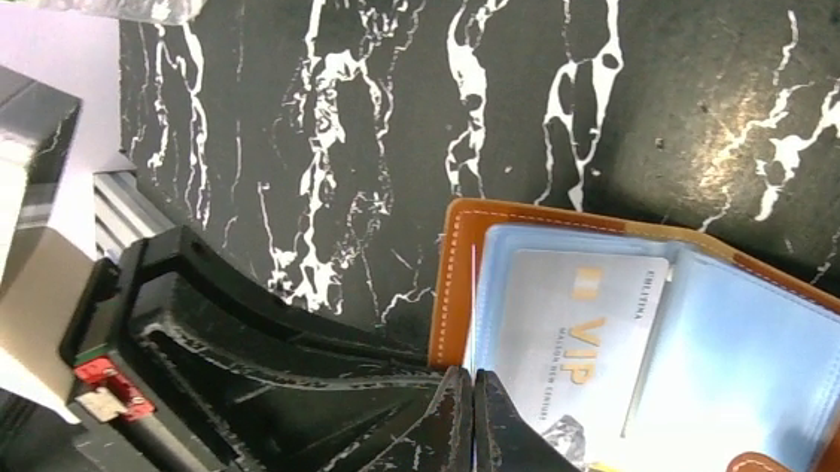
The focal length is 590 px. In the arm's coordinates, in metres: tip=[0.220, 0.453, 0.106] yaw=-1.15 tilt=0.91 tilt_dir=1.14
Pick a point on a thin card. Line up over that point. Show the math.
Thin card: pixel (577, 319)
Spot straight below the gripper: (593, 337)
Offset right in the picture ≈ -0.003 m
Offset up in the picture ≈ 0.007 m
Picture right, in the arm's axes = (cos(yaw), sin(yaw)) = (cos(-1.15), sin(-1.15)) = (0.408, -0.913)
Picture up, in the arm's axes = (-sin(yaw), cos(yaw)) = (0.913, 0.408)
Move = offset right × picture right + offset up × picture up = -0.003 × (0.408, -0.913) + 0.007 × (0.913, 0.408) = (0.005, 0.006) m
Goal = tip + move = (0.220, 0.453) + (0.005, 0.006) = (0.225, 0.459) m
Distance to move = √(0.005² + 0.006²) = 0.008 m
Lined up already (within 0.02 m)? 0.008 < 0.02, so yes
